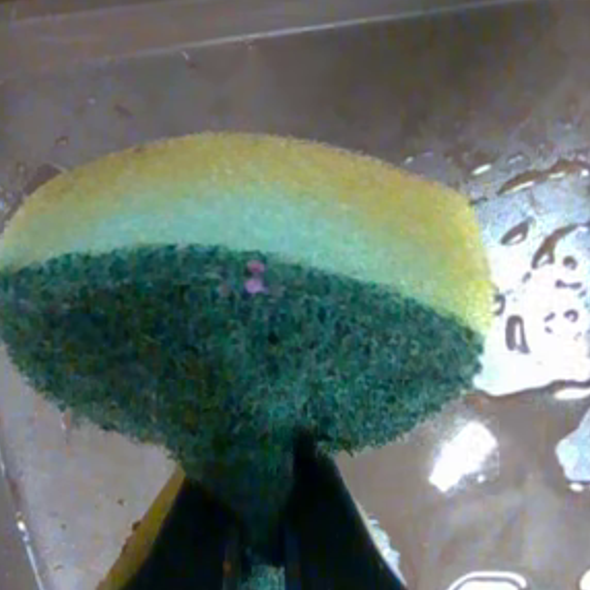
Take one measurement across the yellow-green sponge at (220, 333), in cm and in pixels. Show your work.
Real size ≈ 4.2 cm
Endpoints: (146, 442), (345, 151)
Size in the image = √((345 - 146)² + (442 - 151)²) = 353 px
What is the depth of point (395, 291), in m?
0.07
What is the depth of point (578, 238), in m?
0.21
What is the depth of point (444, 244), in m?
0.07
